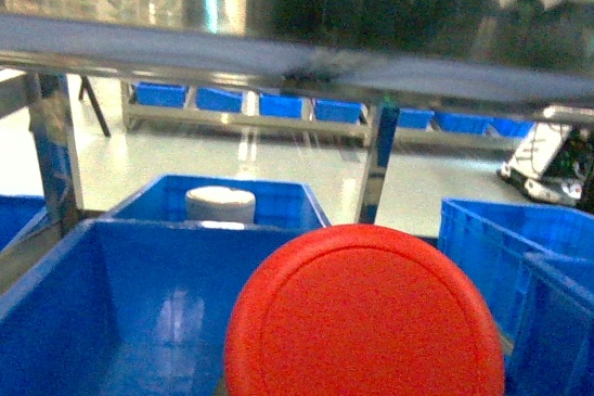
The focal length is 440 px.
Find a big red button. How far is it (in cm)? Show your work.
Location: (364, 357)
Opposite edges: (224, 358), (502, 358)
Size in the image = 502 - 224 = 278 px
True size ≈ 4.1 cm
Depth = focal length · true size / size in the image = 440 · 4.1 / 278 = 6.5 cm
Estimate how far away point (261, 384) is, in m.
0.062
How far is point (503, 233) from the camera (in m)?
0.759
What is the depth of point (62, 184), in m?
0.915
